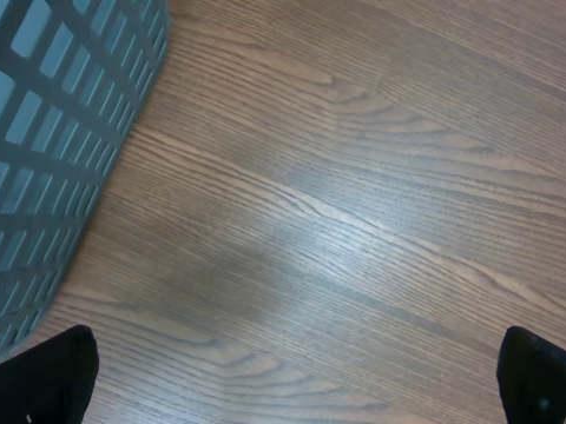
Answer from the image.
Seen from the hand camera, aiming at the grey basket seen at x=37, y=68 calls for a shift up.
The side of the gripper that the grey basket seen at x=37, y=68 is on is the left.
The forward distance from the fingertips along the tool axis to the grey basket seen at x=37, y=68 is 4.6 inches.
